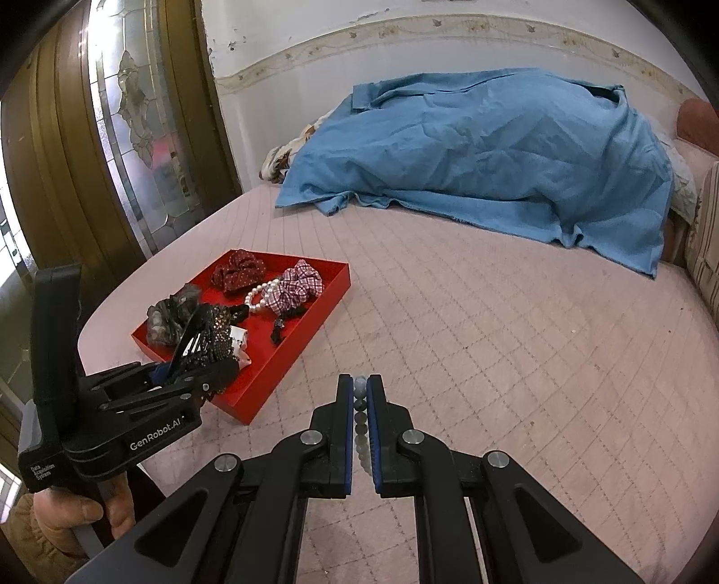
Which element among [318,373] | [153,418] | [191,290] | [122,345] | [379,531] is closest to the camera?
[153,418]

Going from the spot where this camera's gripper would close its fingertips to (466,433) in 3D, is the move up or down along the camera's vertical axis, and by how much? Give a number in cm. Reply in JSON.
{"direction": "down", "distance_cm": 6.9}

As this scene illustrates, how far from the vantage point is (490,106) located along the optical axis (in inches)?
16.52

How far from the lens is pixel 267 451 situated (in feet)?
0.693

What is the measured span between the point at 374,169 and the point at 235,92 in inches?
38.87

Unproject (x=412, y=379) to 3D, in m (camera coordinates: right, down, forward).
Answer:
(0.056, 0.067, 0.259)

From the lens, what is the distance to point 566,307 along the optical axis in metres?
0.296

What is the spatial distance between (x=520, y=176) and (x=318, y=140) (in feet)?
1.814

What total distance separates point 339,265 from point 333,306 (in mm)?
60

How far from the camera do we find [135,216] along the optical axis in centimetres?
77.9

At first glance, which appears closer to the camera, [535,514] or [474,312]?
[535,514]

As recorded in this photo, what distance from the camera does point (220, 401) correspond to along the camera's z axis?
222mm

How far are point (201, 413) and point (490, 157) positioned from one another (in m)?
0.632

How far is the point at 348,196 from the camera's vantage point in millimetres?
624

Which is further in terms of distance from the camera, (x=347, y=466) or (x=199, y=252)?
(x=199, y=252)

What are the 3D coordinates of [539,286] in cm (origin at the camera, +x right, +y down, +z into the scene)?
(26.7, -3.4, 33.3)

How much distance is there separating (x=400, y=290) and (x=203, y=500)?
1.112ft

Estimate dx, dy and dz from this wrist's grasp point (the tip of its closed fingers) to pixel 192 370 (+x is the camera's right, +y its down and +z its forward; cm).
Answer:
(-12.1, 0.8, 4.6)

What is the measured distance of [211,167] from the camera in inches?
40.21

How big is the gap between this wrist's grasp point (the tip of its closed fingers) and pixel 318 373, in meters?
0.154

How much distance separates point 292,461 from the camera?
0.070 metres

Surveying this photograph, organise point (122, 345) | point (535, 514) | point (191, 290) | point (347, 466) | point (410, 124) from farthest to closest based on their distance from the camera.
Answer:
point (410, 124) → point (122, 345) → point (191, 290) → point (347, 466) → point (535, 514)

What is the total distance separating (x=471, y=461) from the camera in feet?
0.226

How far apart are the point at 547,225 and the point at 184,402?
0.617 m

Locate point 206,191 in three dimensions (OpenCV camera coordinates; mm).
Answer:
(-677, -544, 1049)

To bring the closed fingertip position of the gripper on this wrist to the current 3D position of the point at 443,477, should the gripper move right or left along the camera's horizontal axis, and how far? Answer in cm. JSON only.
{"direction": "right", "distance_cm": 2.2}

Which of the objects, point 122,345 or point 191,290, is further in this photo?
point 122,345
